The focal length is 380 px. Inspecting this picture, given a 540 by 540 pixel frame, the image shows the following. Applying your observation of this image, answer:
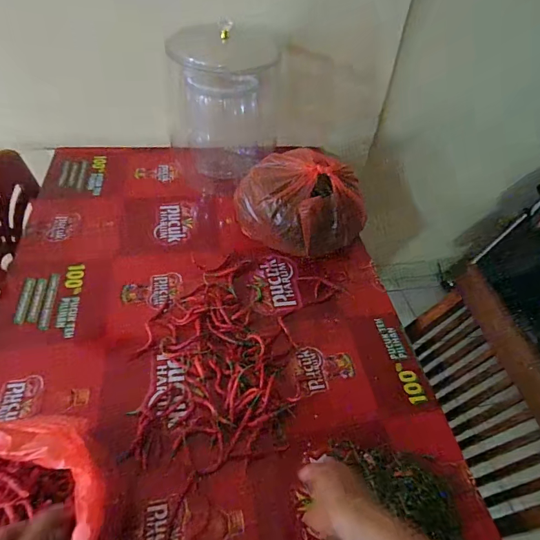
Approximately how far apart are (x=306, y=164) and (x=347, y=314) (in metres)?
0.32

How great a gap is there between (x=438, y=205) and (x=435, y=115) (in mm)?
339

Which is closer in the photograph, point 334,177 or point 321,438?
point 321,438

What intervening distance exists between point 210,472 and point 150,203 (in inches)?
26.63

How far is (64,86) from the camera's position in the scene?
57.36 inches

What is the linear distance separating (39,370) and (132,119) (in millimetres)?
1254

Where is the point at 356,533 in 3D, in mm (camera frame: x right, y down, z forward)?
(90, 274, 398)

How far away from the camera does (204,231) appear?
3.052 ft

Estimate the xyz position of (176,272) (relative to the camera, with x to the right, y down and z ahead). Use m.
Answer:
(-0.206, 0.005, 0.841)

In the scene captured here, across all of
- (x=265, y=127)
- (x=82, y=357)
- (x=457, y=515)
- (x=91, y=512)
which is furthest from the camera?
(x=265, y=127)

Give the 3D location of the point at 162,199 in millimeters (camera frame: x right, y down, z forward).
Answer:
(-284, -187, 1010)

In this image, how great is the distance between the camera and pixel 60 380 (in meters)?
0.66

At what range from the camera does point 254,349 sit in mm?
697

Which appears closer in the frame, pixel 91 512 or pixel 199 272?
pixel 91 512

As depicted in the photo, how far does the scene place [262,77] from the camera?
984 mm

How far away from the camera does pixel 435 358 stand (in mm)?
811

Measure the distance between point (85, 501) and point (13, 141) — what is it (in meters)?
1.49

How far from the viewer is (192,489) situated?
562mm

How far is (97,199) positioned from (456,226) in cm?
118.8

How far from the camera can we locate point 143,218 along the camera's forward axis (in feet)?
3.15

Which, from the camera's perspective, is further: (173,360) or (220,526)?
(173,360)

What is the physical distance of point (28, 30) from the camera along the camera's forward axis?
1325mm

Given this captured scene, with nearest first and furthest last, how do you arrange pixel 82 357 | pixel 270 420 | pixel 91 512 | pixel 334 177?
1. pixel 91 512
2. pixel 270 420
3. pixel 82 357
4. pixel 334 177
